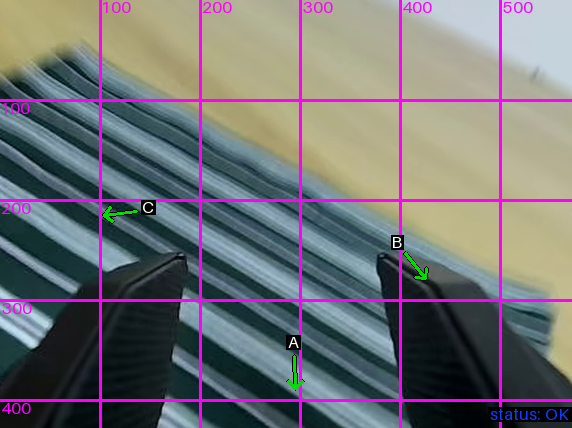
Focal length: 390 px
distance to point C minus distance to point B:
11.1cm.
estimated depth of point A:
14.9cm.
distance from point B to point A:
9.5cm.
